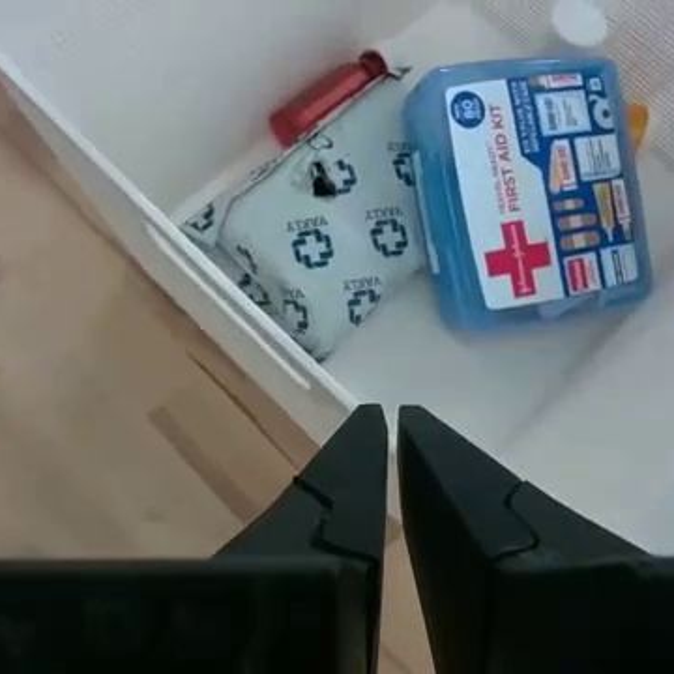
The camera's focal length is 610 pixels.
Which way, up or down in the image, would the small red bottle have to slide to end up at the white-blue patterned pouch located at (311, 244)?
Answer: Down.
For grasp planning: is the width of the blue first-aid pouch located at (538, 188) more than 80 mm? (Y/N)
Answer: Y.
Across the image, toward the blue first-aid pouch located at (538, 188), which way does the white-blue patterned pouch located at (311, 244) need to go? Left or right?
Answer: Right.
